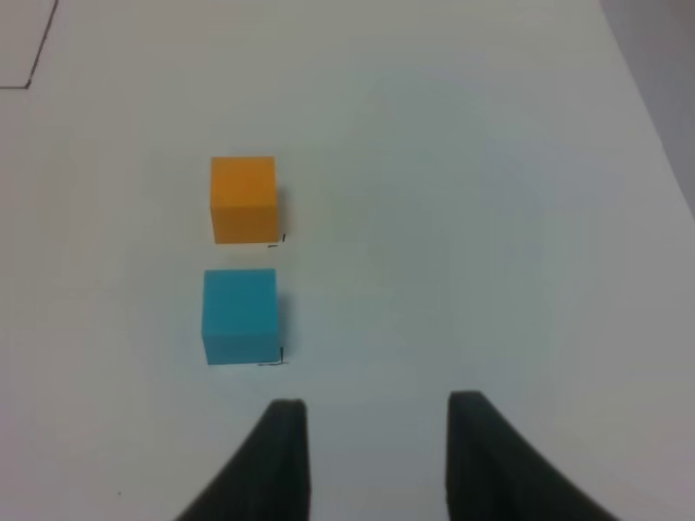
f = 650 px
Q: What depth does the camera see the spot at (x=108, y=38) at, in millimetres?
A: Looks like 542 mm.
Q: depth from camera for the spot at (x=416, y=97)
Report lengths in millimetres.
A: Roughly 523 mm.
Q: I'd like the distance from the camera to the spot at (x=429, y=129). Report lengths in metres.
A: About 0.503 m.
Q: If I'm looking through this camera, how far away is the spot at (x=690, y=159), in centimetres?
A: Roughly 49.8 cm from the viewpoint.
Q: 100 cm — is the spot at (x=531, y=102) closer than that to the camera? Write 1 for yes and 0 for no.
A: 1
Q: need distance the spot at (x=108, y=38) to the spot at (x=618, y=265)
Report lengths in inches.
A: The distance is about 17.0 in.
